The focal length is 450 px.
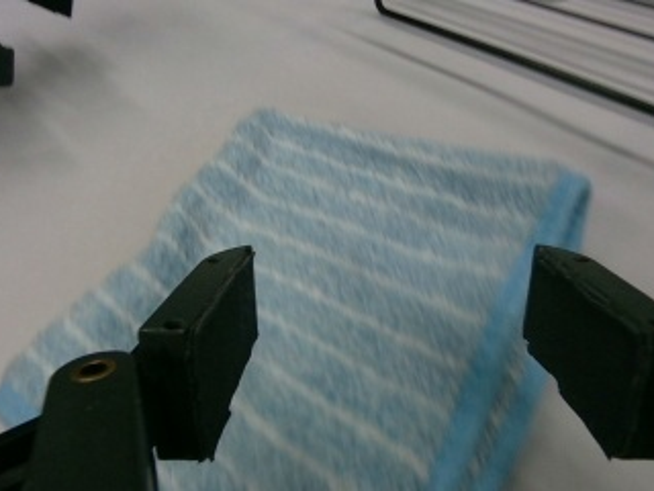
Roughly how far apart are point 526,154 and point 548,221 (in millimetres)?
38

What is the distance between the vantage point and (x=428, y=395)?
0.457 ft

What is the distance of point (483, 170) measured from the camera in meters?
0.185

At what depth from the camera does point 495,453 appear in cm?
12.6

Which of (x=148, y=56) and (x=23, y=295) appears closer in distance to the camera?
(x=23, y=295)

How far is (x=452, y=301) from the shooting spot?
15.5cm

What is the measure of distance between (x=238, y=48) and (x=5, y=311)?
19.6 cm

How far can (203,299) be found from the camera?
0.077 metres

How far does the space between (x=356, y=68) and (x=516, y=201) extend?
0.407 ft

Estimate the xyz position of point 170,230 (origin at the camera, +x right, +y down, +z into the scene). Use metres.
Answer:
(-0.070, -0.007, 0.206)

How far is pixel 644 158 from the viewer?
0.559ft

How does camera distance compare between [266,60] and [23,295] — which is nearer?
[23,295]

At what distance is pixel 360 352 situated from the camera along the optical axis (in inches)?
6.01

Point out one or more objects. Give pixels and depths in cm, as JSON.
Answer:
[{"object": "towel", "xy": [360, 254], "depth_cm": 17.6}]

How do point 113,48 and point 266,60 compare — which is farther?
point 113,48

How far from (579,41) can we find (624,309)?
207 mm

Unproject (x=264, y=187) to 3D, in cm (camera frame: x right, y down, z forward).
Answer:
(-2.9, -2.7, 20.9)

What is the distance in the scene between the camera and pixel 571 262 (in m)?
0.085
